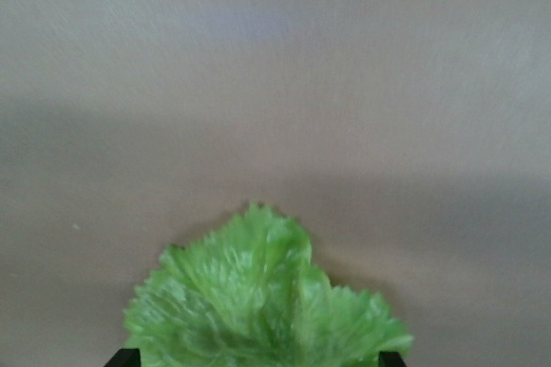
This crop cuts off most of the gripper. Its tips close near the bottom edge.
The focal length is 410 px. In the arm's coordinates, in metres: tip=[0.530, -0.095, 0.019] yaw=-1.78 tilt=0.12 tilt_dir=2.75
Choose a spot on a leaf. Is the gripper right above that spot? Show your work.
Leaf: at (261, 352)
Going straight down, the gripper lands at: (264, 347)
Gap right in the picture ≈ -0.002 m
Gap up in the picture ≈ -0.002 m
Picture right, in the arm's axes = (cos(yaw), sin(yaw)) = (cos(-1.78), sin(-1.78)) = (-0.208, -0.978)
Picture up, in the arm's axes = (-sin(yaw), cos(yaw)) = (0.978, -0.208)
Move = gap right · picture right + gap up · picture up = -0.002 · (-0.208, -0.978) + (-0.002) · (0.978, -0.208) = (-0.002, 0.002) m
Goal = tip + move = (0.530, -0.095) + (-0.002, 0.002) = (0.528, -0.093) m
Length of the move = √((-0.002)² + 0.002²) = 0.003 m
Lined up (within 0.02 m)? 0.003 < 0.02, so yes
